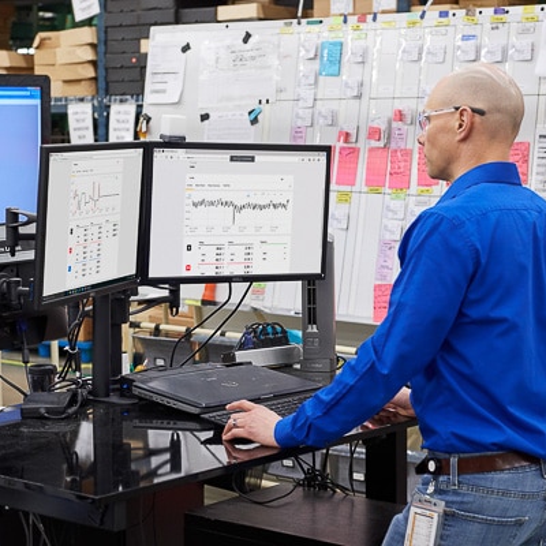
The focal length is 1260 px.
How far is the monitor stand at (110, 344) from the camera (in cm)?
278.9
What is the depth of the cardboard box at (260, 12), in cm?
621.7
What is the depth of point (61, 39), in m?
7.211
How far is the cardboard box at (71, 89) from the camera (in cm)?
723.0
